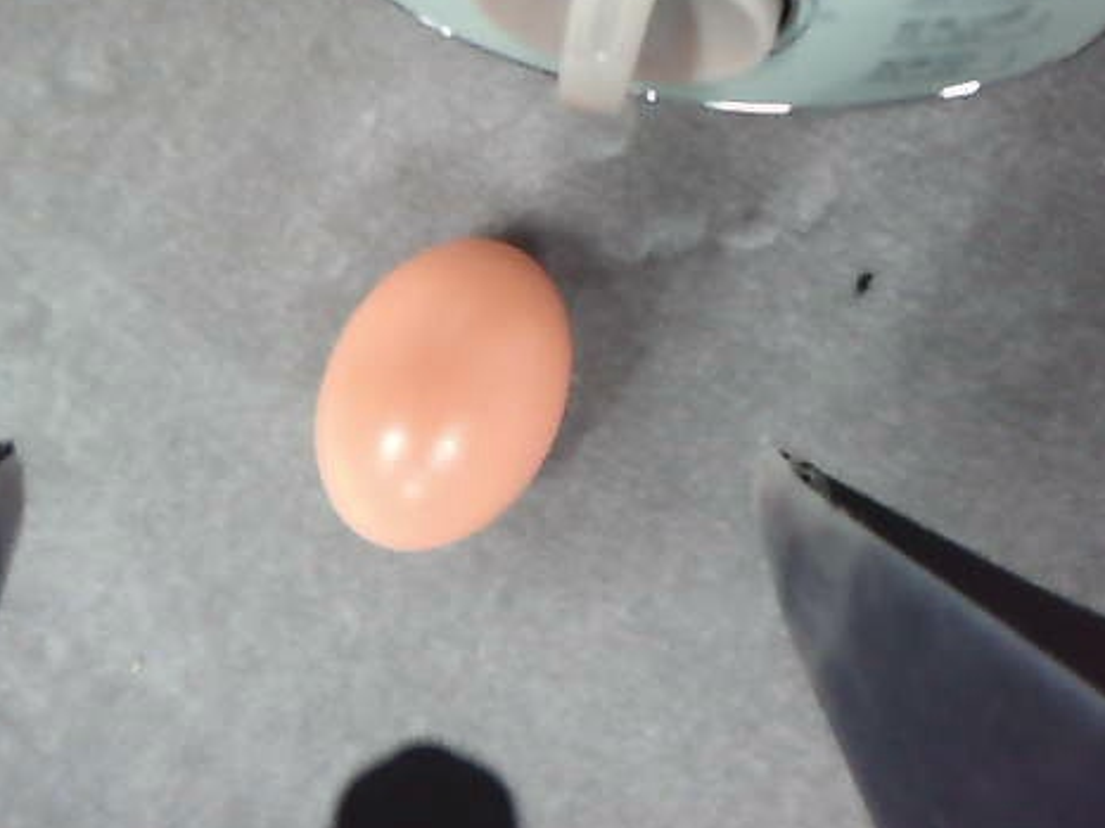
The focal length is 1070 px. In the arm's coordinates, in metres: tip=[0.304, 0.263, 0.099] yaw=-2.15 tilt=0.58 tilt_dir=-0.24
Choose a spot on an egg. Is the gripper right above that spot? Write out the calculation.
Egg: at (444, 397)
Spot straight below the gripper: (470, 469)
Gap right in the picture ≈ -0.005 m
Gap up in the picture ≈ 0.013 m
Picture right, in the arm's axes = (cos(yaw), sin(yaw)) = (cos(-2.15), sin(-2.15)) = (-0.547, -0.837)
Picture up, in the arm's axes = (-sin(yaw), cos(yaw)) = (0.837, -0.547)
Move = gap right · picture right + gap up · picture up = -0.005 · (-0.547, -0.837) + 0.013 · (0.837, -0.547) = (0.014, -0.003) m
Goal = tip + move = (0.304, 0.263) + (0.014, -0.003) = (0.318, 0.260) m
Distance to move = √(0.014² + (-0.003)²) = 0.014 m
Lined up (within 0.02 m)? 0.014 < 0.02, so yes
